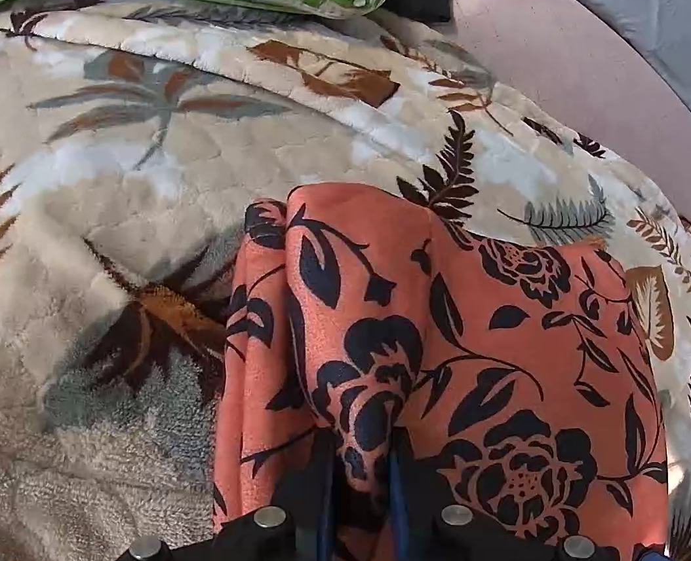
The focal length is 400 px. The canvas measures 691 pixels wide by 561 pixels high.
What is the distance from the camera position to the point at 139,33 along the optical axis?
238 millimetres

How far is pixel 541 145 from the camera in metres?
0.407

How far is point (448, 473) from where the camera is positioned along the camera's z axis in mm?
113

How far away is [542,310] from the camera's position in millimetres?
169

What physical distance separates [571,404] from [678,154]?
2.121 ft

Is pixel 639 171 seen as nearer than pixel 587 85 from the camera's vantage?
No

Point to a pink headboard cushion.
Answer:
(566,62)

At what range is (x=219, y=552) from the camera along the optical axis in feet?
0.194

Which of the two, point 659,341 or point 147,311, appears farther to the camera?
point 659,341

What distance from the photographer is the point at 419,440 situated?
0.379ft

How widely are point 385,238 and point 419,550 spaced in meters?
0.102

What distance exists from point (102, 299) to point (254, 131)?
146 millimetres

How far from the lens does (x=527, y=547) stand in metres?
0.060

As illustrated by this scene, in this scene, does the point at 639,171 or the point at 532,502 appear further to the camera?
the point at 639,171

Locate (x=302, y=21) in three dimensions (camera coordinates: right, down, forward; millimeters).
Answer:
(-46, -274, 358)

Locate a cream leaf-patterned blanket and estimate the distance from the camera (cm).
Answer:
[28,252], 13.8 cm

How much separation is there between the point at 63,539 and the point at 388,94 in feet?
1.156

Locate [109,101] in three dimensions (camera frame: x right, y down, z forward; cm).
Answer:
(-15.1, -12.1, 21.0)

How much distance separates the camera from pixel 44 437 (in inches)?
4.06
